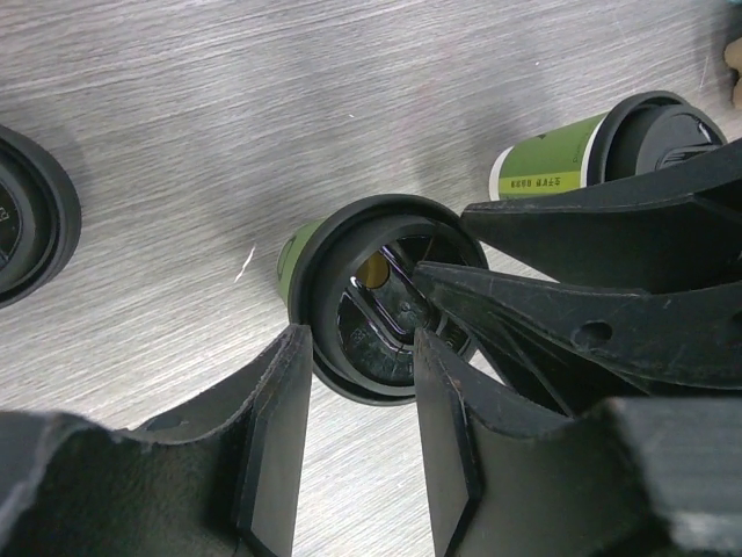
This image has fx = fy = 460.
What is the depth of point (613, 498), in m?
0.04
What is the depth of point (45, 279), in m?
0.21
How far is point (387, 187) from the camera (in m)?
0.30
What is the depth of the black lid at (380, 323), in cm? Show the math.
Real size ~ 8.5 cm
Edge pixels: (368, 403), (400, 195)
Apparent size = sqrt((400 - 368)**2 + (403 - 195)**2) = 210 px
Depth = focal length * real size / apparent size = 460 * 8.5 / 210 = 18.6 cm
